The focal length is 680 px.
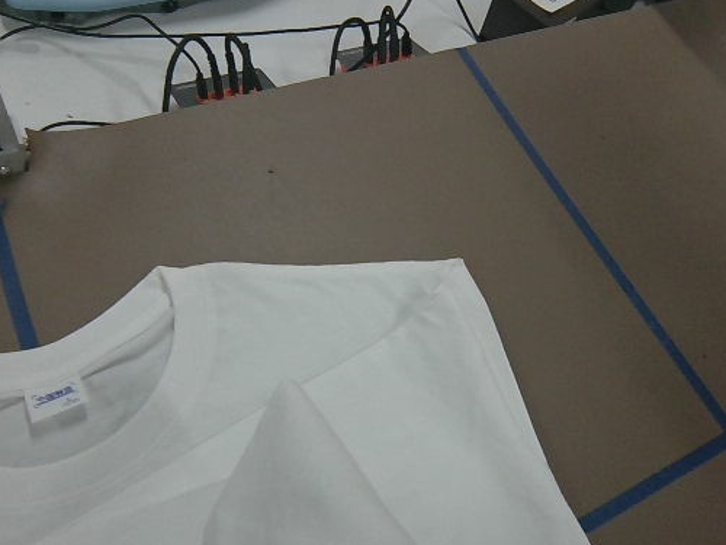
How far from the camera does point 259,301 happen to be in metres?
0.452

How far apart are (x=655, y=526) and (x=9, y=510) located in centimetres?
37.6

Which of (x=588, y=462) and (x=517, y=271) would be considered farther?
(x=517, y=271)

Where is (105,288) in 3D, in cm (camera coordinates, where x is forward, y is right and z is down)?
(44.2, -16.5, 1.1)

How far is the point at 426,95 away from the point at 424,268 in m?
0.178

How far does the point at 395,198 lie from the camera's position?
1.701 feet

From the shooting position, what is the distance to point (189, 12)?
0.738 meters

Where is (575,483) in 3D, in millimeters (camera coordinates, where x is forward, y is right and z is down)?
(418, 135, 134)

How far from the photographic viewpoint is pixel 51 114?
0.641 meters

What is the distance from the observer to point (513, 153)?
563 millimetres

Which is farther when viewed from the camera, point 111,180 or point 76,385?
point 111,180

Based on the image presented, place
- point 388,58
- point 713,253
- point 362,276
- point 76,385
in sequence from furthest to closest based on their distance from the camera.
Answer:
1. point 388,58
2. point 713,253
3. point 362,276
4. point 76,385

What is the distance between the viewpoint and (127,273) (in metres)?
0.450

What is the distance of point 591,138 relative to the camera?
23.15 inches

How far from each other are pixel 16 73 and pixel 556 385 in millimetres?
568

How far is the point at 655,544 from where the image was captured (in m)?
0.404

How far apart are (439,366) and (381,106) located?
0.779ft

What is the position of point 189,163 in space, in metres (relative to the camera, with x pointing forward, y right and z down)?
(0.506, -0.127, -0.080)

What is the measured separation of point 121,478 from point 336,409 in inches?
5.06

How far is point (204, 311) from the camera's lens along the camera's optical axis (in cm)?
44.2

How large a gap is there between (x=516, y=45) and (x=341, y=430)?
1.357 feet

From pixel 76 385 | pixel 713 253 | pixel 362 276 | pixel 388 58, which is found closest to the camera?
pixel 76 385
